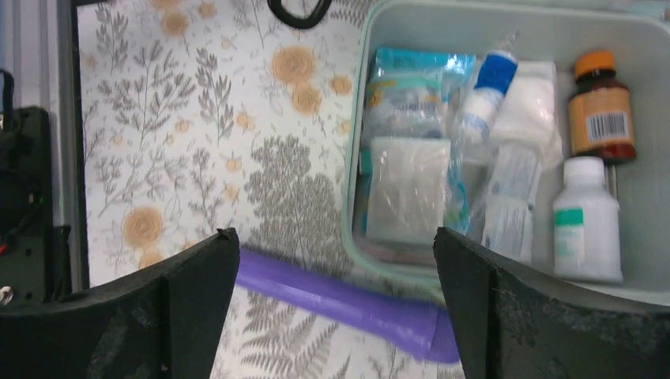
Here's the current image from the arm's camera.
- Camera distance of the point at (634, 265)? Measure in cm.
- Its depth is about 28.1 cm.
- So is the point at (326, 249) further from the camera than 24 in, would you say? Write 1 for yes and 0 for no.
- 0
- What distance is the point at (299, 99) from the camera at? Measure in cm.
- That's 34.8 cm.
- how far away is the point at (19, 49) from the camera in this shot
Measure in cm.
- It's 36.7 cm away.
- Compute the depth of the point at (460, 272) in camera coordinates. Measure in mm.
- Around 117 mm.
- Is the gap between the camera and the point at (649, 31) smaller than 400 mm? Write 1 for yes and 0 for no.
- 1
